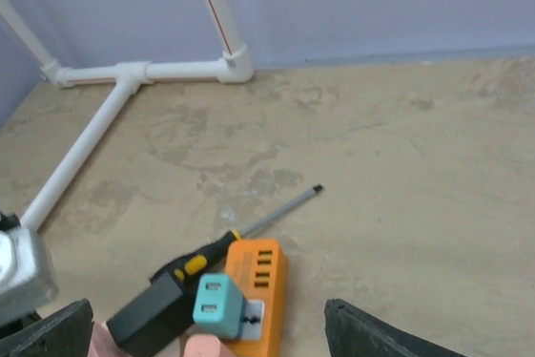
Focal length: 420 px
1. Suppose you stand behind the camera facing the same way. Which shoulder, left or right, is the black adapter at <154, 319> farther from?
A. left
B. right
B.
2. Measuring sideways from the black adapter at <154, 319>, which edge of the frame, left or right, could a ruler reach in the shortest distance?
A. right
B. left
B.
